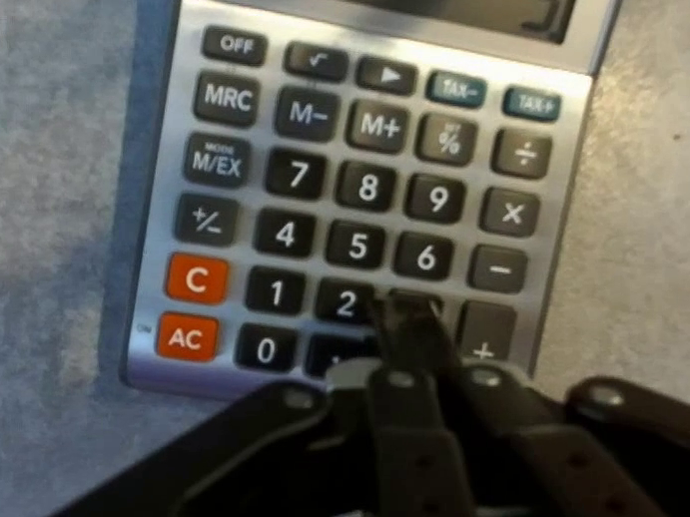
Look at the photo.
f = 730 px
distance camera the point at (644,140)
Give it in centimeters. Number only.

21

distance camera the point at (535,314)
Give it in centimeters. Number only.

19

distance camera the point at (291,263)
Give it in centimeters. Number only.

18

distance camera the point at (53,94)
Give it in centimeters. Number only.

17

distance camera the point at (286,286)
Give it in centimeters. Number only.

18

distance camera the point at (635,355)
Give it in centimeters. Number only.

21

